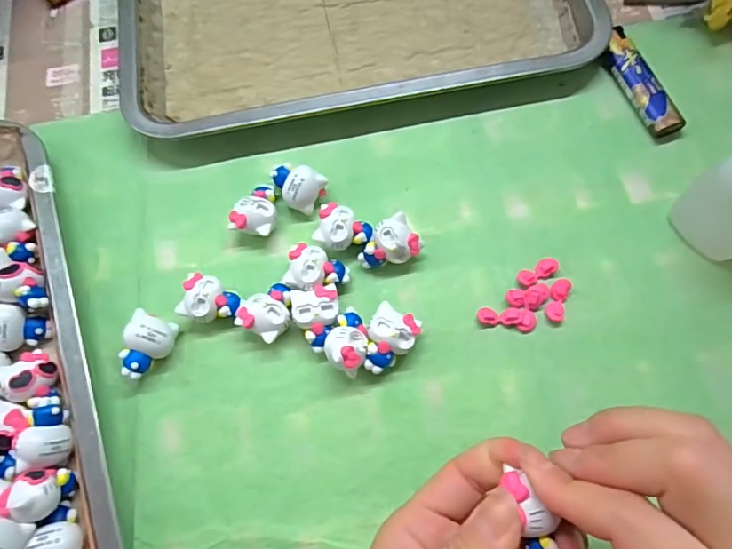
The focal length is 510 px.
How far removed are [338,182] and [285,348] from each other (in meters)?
0.105

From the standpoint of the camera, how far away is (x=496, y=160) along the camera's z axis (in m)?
0.313

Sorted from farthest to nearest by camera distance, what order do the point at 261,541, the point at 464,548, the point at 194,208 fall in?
the point at 194,208 > the point at 261,541 > the point at 464,548

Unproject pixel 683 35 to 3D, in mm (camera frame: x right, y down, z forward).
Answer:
(209, -157, 338)

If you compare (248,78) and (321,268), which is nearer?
(321,268)

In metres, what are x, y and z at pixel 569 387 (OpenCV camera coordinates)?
(0.104, 0.058, 0.262)

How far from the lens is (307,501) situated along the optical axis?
9.91 inches

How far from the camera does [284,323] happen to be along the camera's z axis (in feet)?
0.890

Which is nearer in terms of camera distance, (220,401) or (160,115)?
(220,401)

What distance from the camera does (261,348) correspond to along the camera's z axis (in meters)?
0.281

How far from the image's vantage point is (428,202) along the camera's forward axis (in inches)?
12.00

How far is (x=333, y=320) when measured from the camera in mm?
269

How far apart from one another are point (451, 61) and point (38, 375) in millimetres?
306

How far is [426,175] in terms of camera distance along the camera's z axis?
1.021 ft

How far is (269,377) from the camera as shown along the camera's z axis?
0.276 metres

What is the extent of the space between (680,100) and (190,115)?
31.3 centimetres

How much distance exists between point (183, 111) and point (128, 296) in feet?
0.420

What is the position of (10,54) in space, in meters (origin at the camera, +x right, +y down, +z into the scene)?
(-0.255, -0.158, 0.368)

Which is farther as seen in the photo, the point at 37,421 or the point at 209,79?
the point at 209,79

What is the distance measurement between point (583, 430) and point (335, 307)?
5.42 inches

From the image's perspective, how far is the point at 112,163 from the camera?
327 mm

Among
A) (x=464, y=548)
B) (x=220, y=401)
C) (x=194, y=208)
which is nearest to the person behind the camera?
(x=464, y=548)

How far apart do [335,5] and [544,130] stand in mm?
171
